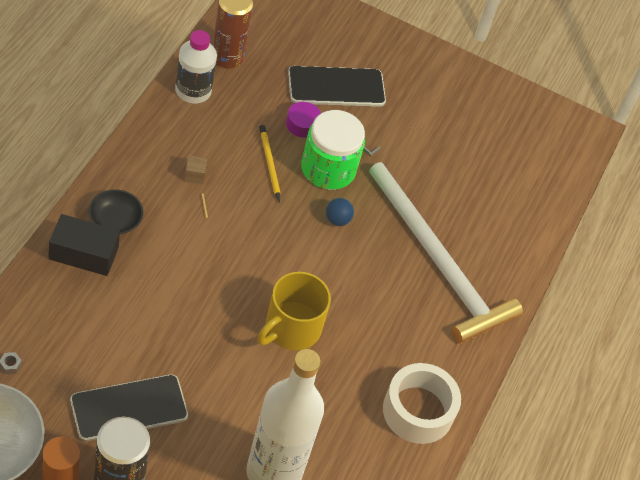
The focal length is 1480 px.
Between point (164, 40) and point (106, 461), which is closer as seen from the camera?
point (106, 461)

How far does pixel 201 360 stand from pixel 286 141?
16.51 inches

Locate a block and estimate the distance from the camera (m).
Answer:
(84,244), 2.089 m

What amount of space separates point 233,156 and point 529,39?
4.495 feet

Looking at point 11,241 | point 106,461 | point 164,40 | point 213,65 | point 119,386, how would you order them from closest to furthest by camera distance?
point 106,461 → point 119,386 → point 213,65 → point 11,241 → point 164,40

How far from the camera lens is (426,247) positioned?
2.214 m

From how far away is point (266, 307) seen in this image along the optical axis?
212.9 centimetres

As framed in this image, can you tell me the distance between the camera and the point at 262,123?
232.0 cm

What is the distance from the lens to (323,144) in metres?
2.189

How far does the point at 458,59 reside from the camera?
2462mm

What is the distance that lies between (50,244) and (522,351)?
1191 millimetres

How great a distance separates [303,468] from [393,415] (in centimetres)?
16.6

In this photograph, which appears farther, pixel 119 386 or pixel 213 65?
pixel 213 65

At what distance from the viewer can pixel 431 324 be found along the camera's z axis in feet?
7.076

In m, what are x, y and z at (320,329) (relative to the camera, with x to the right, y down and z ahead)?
(0.001, 0.126, 2.082)

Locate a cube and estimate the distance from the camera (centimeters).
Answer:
(195, 170), 221.2 centimeters

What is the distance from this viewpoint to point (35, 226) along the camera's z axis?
2.943 meters

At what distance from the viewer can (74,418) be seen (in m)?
1.979

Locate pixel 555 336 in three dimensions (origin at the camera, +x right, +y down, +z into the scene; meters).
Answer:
(0.476, 0.195, 2.987)
